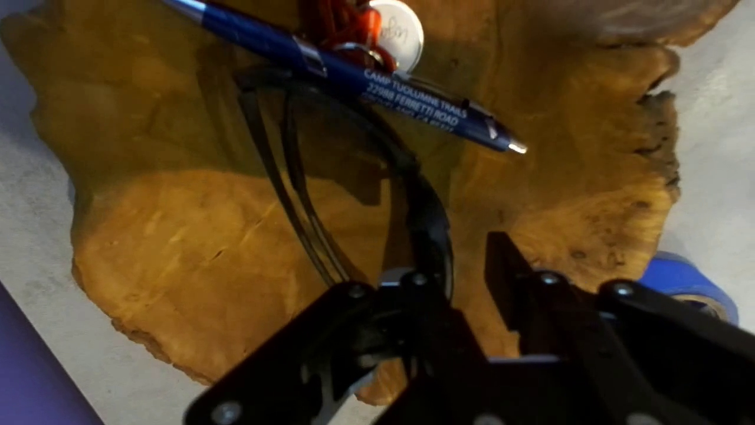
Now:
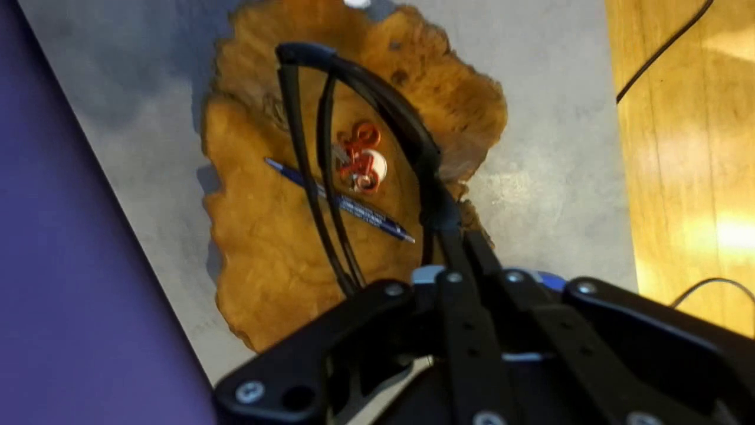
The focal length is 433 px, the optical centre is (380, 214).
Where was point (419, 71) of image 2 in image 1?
out of view
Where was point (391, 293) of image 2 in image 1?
on the gripper
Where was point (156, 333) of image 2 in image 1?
out of view
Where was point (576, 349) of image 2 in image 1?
on the gripper
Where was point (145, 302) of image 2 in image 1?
out of view
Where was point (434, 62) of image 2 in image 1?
out of view
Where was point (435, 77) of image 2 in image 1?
out of view
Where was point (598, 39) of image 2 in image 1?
out of view
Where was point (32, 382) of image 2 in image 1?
out of view
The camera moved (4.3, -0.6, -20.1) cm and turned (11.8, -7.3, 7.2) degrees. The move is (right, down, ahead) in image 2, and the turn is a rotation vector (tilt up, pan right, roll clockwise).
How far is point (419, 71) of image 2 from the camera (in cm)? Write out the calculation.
In image 1: out of view, so can't triangulate
Depth ≈ 32.9 cm
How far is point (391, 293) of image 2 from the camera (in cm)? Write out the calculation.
In image 1: it moves with the camera, so can't triangulate
Depth ≈ 11.8 cm
